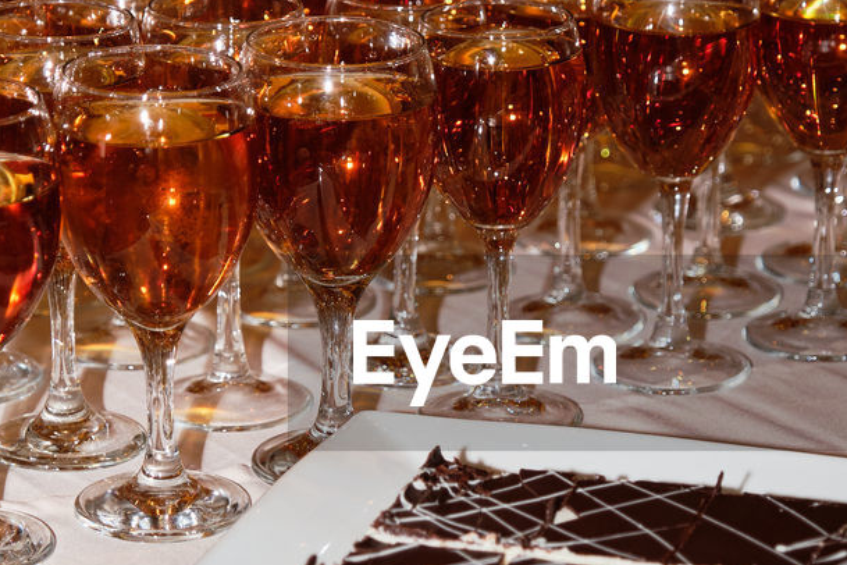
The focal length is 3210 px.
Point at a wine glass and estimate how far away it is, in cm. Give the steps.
Location: (157, 245)
Edges: (155, 50), (162, 542)
Size in pixels = √((162 - 155)² + (542 - 50)²) = 492 px
True size ≈ 16.5 cm
Depth = focal length · true size / size in pixels = 3210 · 16.5 / 492 = 107.7 cm
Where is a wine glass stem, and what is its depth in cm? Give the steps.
Location: (495, 299)
Edges: (488, 398), (499, 230)
Size in pixels = √((499 - 488)² + (398 - 230)²) = 168 px
True size ≈ 6.5 cm
Depth = focal length · true size / size in pixels = 3210 · 6.5 / 168 = 124.2 cm
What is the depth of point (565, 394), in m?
1.24
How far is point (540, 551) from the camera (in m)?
0.97
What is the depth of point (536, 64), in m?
1.18
